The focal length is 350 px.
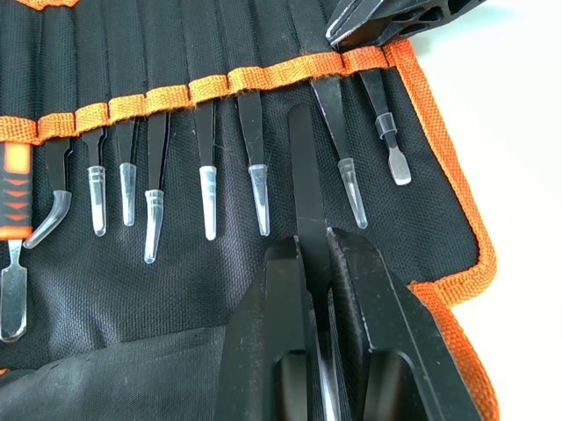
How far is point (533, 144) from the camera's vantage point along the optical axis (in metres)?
0.124

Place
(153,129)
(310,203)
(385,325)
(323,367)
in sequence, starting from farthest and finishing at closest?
(153,129)
(310,203)
(323,367)
(385,325)

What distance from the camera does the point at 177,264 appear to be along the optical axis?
121 mm

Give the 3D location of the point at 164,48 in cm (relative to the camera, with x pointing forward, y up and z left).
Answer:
(14.4, 6.7, 4.9)

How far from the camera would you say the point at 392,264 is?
11.1cm

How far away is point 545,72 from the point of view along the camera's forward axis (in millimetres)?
130

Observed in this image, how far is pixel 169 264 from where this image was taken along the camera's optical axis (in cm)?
12.1

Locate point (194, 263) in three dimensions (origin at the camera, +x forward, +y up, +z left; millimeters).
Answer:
(120, -19, 30)

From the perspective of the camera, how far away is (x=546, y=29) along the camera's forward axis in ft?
0.440

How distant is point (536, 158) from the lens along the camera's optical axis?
0.400ft

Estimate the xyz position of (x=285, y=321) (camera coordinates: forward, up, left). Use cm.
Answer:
(6.2, -2.0, -0.1)

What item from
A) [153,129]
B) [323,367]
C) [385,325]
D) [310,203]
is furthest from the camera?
[153,129]

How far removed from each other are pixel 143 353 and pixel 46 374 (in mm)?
34

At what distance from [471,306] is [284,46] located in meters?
0.116

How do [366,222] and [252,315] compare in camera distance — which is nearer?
[252,315]

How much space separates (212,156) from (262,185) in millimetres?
23

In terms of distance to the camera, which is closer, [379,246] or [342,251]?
[342,251]

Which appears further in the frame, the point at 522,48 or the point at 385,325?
the point at 522,48

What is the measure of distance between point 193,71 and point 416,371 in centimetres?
12.8

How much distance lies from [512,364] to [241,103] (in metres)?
0.124

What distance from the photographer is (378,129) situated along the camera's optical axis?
0.414ft

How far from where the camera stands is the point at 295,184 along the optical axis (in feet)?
0.359

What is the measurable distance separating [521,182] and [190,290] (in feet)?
0.394
